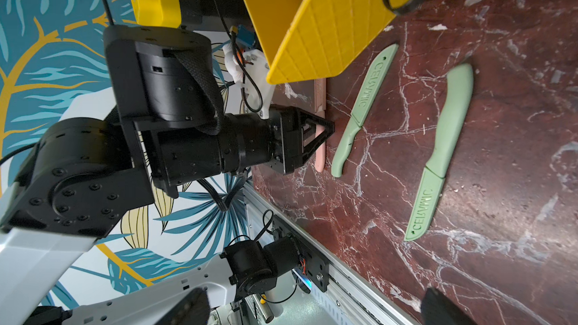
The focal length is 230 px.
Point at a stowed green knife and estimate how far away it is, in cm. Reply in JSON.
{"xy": [460, 76], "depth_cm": 17.5}
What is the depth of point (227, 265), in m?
0.379
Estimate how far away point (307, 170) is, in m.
0.397
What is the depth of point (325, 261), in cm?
40.1
